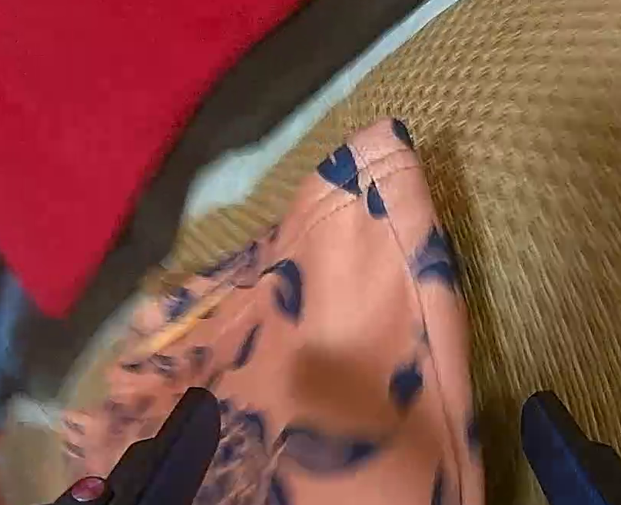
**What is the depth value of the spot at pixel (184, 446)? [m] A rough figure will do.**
0.09 m

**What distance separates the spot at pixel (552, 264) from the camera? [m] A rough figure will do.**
0.13 m

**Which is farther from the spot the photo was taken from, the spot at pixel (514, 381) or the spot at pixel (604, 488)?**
The spot at pixel (514, 381)

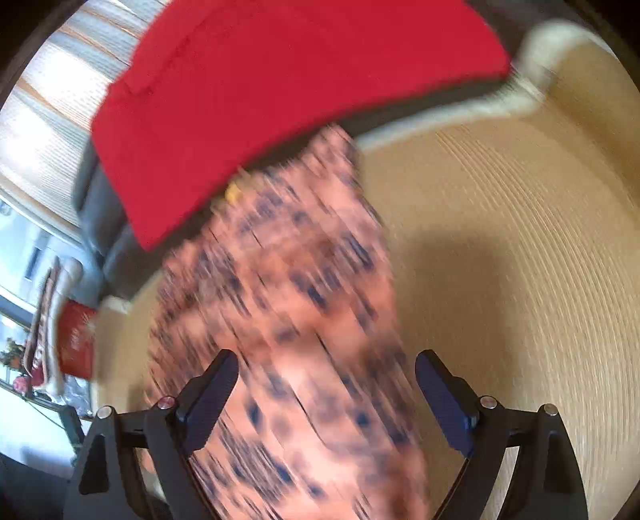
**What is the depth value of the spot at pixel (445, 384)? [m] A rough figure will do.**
0.08 m

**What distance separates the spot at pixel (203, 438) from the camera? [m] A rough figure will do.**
0.07 m

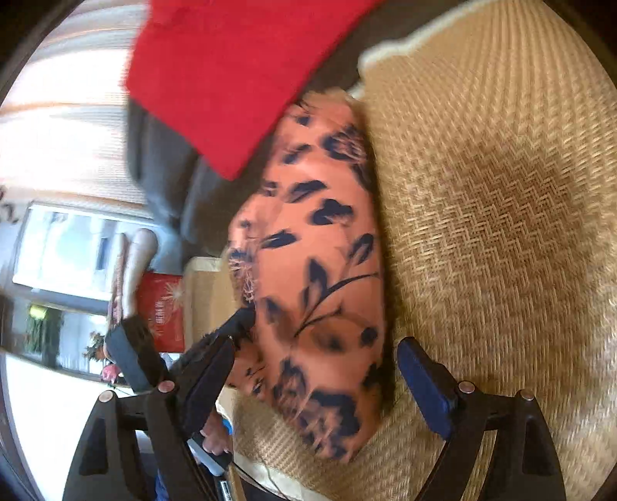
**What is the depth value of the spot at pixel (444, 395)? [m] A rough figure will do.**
0.06 m

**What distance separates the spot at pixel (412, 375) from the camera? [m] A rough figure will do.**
0.09 m

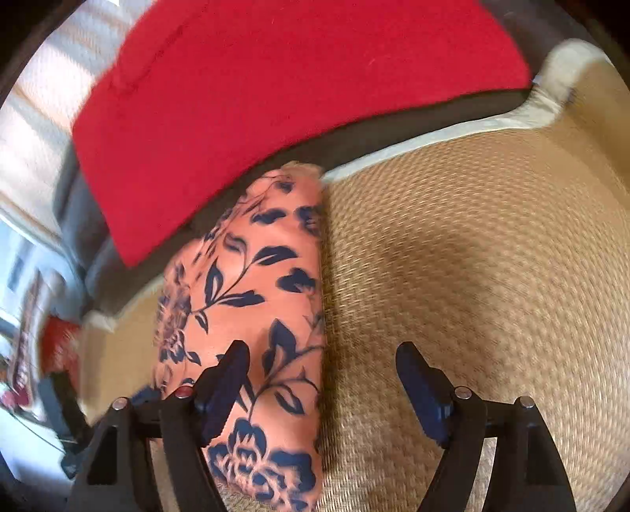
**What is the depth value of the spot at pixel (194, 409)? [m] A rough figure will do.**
0.07 m

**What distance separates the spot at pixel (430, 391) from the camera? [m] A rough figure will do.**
0.07 m

